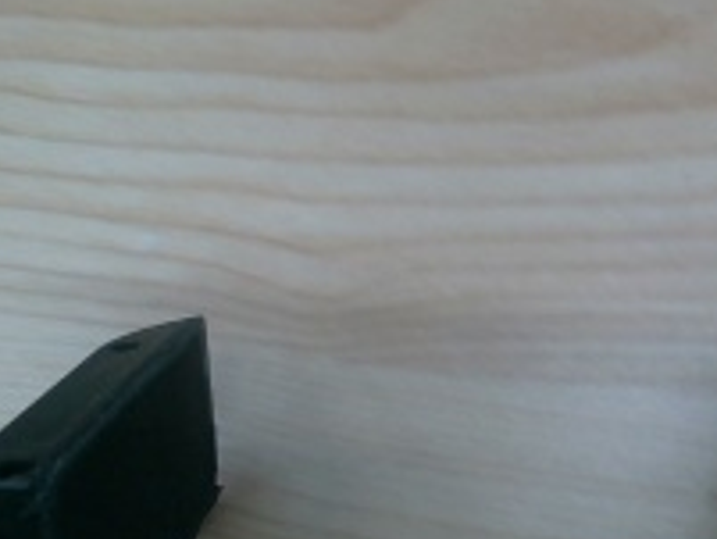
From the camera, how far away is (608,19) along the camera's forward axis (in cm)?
15.4

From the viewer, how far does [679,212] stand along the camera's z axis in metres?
0.127

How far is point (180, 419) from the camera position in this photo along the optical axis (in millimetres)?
86

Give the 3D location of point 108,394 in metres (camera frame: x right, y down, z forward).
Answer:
(-0.023, 0.012, 0.075)

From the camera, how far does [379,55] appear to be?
0.151 metres

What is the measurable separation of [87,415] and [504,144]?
0.294 feet

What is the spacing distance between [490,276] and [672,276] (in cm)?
2.9

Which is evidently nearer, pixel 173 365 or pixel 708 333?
pixel 173 365

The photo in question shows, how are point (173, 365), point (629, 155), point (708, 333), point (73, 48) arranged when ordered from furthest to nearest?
point (73, 48) > point (629, 155) > point (708, 333) > point (173, 365)

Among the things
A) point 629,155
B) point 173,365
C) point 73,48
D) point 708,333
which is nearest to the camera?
point 173,365

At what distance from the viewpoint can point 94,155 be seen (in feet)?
0.455

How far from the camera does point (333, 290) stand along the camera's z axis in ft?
0.397

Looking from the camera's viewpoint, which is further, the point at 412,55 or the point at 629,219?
the point at 412,55

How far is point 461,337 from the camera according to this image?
11.5cm

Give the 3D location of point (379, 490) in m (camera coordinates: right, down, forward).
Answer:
(0.003, 0.030, 0.103)

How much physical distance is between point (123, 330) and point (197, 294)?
12mm

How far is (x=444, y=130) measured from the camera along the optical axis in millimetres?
139

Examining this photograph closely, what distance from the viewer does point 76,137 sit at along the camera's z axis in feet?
0.464

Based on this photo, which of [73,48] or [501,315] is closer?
[501,315]

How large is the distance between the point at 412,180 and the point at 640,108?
4.5cm

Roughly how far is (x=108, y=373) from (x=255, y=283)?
0.146ft

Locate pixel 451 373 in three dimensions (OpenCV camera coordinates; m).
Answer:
(0.014, 0.015, 0.112)

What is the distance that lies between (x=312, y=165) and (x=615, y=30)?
68 millimetres
